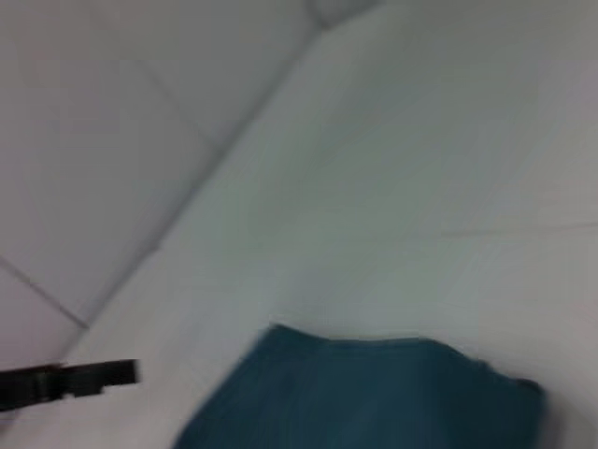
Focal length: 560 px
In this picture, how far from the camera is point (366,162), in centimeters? That's 66.7 cm.
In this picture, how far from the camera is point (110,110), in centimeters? That's 89.8 cm.
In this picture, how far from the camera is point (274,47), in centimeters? That's 112.2 cm.
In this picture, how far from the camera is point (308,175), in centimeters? That's 74.0 cm.
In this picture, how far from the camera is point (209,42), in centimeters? That's 102.3 cm.
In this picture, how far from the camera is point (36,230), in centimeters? That's 82.3 cm.
